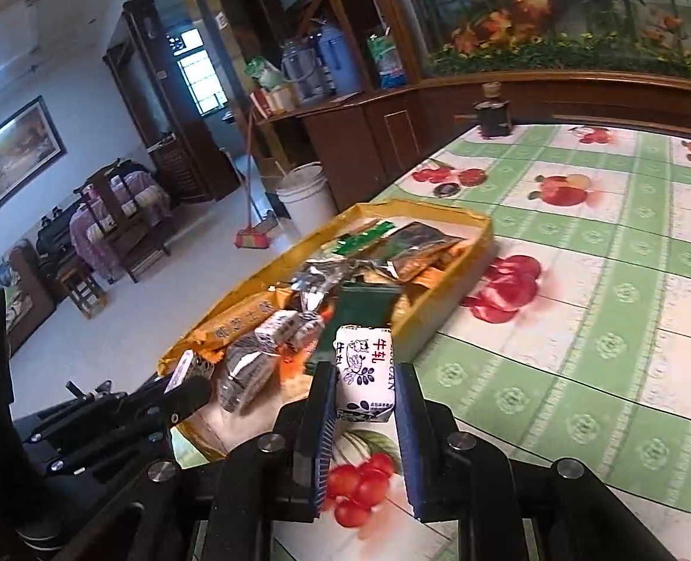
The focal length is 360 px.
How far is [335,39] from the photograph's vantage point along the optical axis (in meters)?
1.385

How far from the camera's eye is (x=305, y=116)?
163.5 cm

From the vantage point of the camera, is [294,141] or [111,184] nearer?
[294,141]

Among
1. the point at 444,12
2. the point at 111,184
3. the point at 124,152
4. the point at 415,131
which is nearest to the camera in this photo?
the point at 444,12

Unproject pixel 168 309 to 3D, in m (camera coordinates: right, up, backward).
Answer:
(-1.151, -0.185, -2.158)

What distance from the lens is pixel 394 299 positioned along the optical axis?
0.288 metres

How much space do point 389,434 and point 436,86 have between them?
54.90 inches

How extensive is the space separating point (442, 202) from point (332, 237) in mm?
146

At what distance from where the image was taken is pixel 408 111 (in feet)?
4.589

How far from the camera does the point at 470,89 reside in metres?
1.174

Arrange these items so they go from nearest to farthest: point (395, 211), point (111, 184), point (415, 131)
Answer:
point (395, 211), point (415, 131), point (111, 184)

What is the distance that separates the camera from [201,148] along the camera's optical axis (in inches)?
135.26

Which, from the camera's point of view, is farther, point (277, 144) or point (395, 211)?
point (277, 144)

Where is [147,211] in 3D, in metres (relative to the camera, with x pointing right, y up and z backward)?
(-1.776, 0.607, -2.860)

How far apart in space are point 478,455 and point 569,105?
1.300 m

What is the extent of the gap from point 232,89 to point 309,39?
30.37 inches

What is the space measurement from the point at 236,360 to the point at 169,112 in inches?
150.13

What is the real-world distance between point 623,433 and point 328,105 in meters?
1.639

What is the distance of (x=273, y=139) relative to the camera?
2.075 meters

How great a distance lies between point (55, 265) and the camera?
327.5 cm

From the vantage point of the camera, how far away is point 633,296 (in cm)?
22.1

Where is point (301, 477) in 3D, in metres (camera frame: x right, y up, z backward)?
(-0.010, -0.042, -0.070)

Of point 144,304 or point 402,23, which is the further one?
point 144,304
